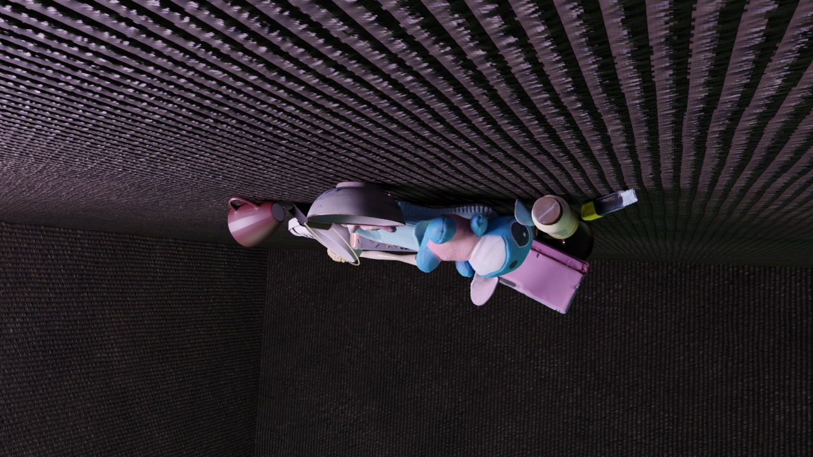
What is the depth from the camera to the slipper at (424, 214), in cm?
102.1
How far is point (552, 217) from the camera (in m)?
0.859
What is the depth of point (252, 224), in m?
1.065
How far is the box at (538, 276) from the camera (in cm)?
114.2
